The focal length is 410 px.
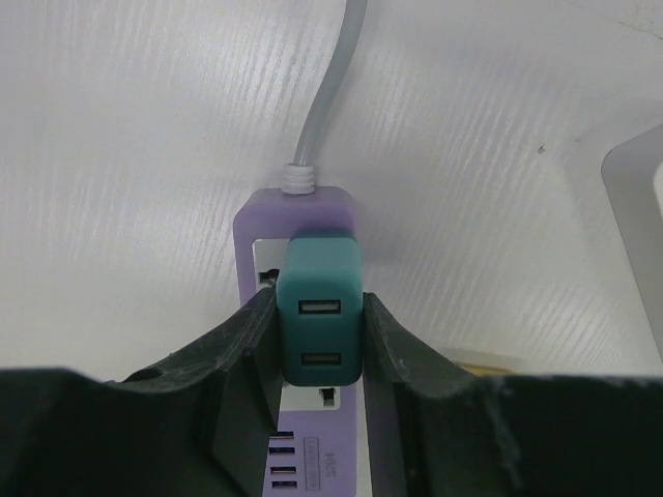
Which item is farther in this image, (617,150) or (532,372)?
(532,372)

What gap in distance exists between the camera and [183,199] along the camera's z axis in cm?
18.5

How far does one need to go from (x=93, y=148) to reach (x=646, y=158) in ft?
0.752

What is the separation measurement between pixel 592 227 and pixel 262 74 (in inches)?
6.46

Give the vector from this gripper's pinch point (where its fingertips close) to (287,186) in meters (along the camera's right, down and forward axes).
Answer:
(-0.016, -0.044, 0.021)

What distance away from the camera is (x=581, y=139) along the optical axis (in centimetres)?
17.5

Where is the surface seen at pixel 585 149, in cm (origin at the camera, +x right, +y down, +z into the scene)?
(11.0, -4.5, 17.6)

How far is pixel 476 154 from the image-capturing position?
178 mm

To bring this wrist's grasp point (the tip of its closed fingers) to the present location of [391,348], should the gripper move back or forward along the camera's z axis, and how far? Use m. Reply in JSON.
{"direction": "back", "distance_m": 0.061}

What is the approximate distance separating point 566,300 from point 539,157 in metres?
0.074

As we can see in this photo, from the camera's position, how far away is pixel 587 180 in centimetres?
18.1

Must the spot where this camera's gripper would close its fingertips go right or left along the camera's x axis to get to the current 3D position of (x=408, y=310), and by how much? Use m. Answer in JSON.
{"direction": "right", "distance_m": 0.041}

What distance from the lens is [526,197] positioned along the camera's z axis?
0.184 m

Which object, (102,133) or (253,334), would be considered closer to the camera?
(253,334)

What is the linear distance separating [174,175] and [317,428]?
13.2cm

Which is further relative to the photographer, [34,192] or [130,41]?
[34,192]

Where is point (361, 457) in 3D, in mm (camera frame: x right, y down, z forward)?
(15, 119, 234)

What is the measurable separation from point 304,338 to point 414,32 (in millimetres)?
128

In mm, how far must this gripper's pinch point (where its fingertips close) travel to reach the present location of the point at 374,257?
52

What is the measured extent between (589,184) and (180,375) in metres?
0.187

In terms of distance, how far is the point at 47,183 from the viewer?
0.184 m

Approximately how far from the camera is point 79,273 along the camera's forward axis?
198 mm

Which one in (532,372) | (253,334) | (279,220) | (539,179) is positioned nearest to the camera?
(253,334)

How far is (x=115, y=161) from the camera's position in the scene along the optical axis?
0.589 feet

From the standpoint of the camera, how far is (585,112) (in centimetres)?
17.1

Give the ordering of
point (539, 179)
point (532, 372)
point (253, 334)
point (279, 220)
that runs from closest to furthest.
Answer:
point (253, 334)
point (279, 220)
point (539, 179)
point (532, 372)

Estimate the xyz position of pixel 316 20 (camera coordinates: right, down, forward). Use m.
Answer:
(-0.008, -0.093, 0.161)
